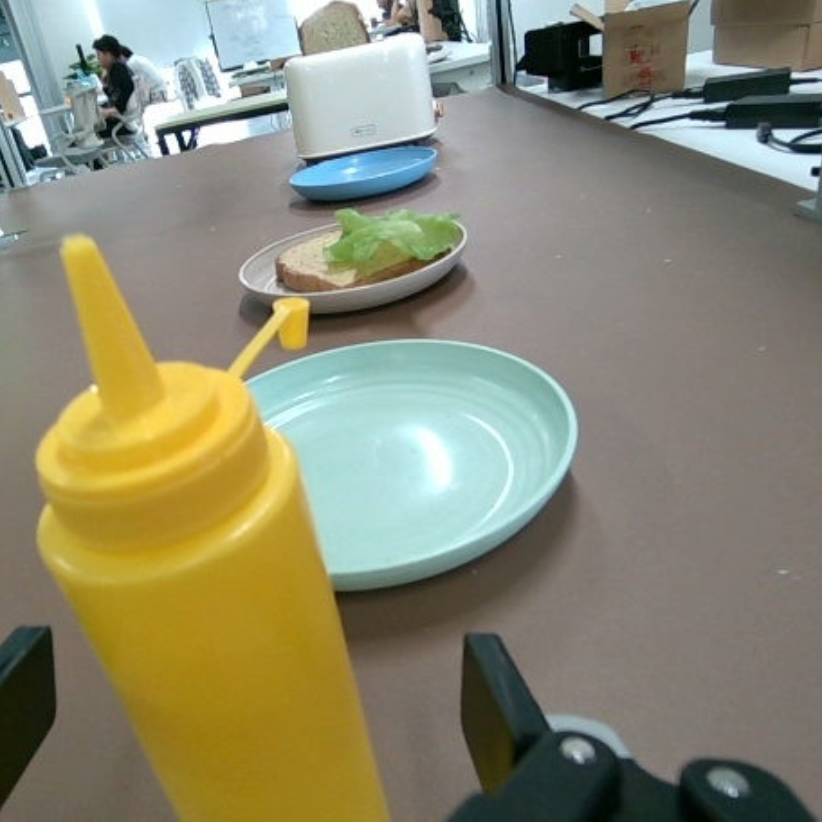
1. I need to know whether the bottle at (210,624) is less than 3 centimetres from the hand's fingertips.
No.
